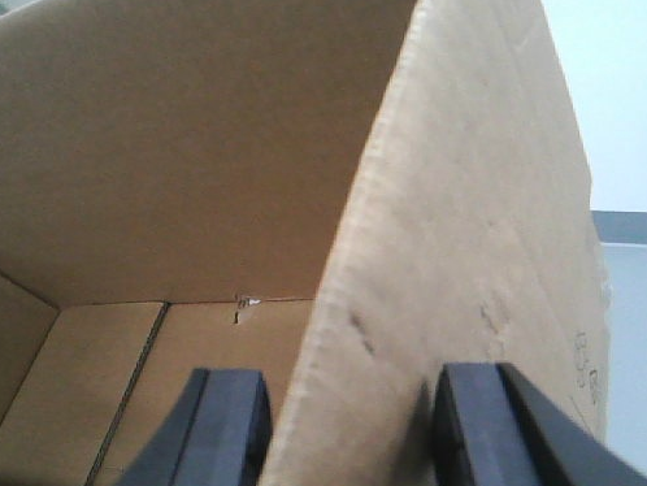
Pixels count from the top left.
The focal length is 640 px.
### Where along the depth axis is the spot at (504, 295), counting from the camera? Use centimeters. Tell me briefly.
The camera is separated from the spot at (504, 295) by 15.0 centimeters.

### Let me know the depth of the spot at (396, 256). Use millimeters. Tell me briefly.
The z-distance from the camera to the spot at (396, 256) is 102 millimeters.

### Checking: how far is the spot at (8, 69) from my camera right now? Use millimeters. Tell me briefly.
Relative to the camera, the spot at (8, 69) sits at a depth of 263 millimeters.

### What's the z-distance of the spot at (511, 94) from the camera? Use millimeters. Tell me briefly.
The estimated depth of the spot at (511, 94) from the camera is 157 millimeters.

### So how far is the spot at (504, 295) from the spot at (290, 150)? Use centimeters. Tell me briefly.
Measured in 3D, the distance from the spot at (504, 295) to the spot at (290, 150) is 14.5 centimeters.

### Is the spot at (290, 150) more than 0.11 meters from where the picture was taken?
yes

